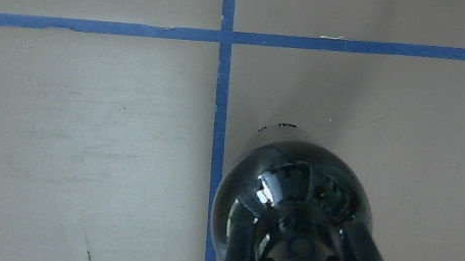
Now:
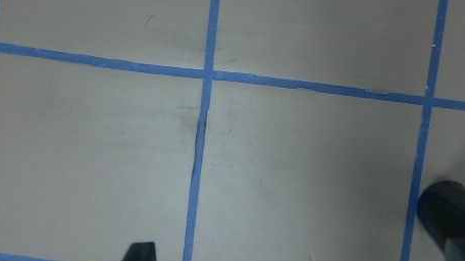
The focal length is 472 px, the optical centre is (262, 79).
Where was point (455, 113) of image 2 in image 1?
[263, 50]
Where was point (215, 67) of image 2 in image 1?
out of view
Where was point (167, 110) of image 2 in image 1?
out of view
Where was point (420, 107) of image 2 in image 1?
[216, 44]
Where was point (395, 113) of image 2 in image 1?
[183, 55]
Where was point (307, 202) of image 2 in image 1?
[77, 180]
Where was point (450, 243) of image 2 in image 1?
on the gripper
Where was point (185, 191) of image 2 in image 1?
out of view
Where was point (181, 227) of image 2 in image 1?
out of view
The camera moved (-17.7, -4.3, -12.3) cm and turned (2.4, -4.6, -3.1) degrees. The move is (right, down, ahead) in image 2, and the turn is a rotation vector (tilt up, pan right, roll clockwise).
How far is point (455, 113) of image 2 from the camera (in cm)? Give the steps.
Same point in image 1: (263, 50)
Lens distortion: small
Without the rotation = (263, 50) rotated by (-2.4, 4.6, 3.1) degrees = (302, 71)
Disparity in x = 302 - 455 = -153 px
Pixels from centre = 302 - 262 = 40 px
Depth = (focal length · move right - pixels from centre · move ahead) / disparity = (472 · (-17.7) - 40 · (-12.3)) / (-153) = (-8354.4 - (-492)) / (-153) = -7862.4 / (-153) = 51.4 cm
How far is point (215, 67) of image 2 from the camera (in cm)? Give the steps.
Same point in image 1: out of view, so can't triangulate
Depth by eye ≈ 51.4 cm
